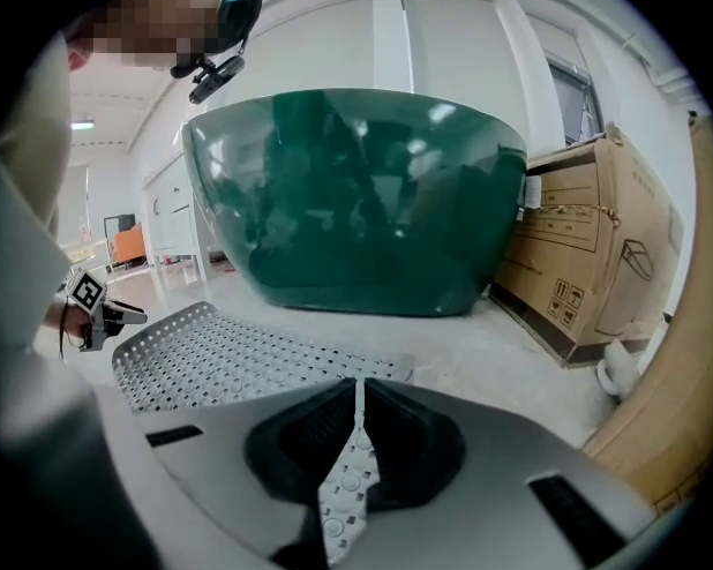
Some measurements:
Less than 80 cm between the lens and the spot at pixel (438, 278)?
Yes
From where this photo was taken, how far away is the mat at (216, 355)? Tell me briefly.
Its depth is about 28.9 cm.
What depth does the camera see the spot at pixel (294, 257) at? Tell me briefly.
It's about 41.6 cm away.
